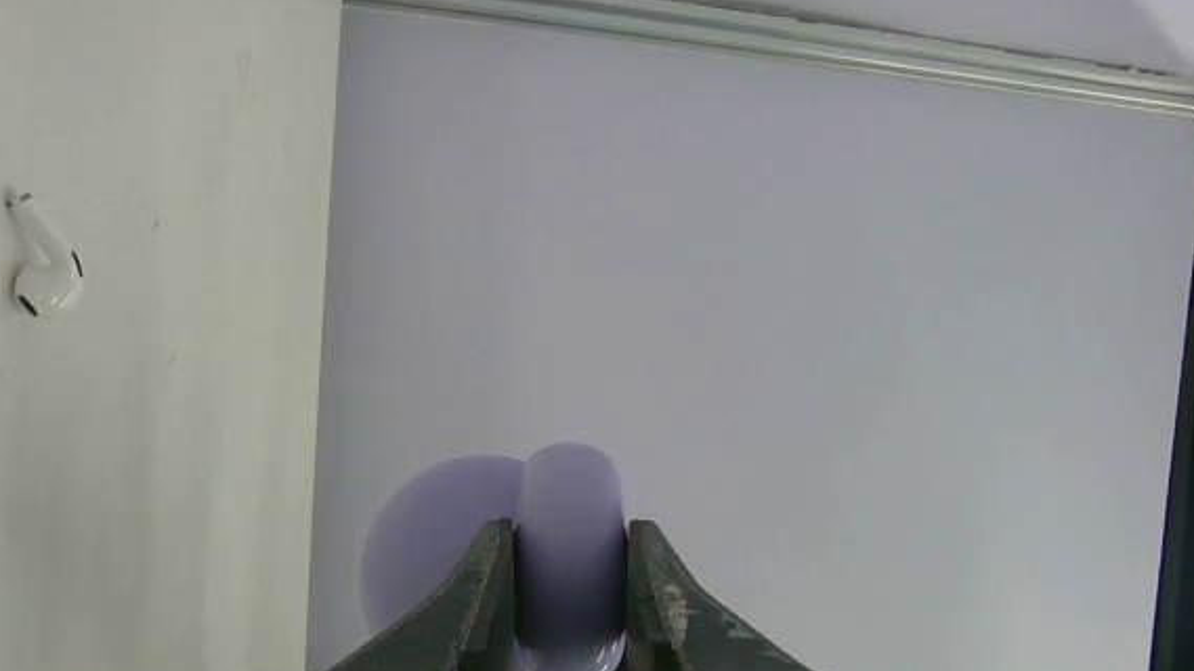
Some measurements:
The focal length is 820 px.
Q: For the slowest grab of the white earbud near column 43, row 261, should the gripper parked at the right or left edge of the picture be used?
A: Right.
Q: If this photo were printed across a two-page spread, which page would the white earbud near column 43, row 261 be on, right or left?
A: Left.
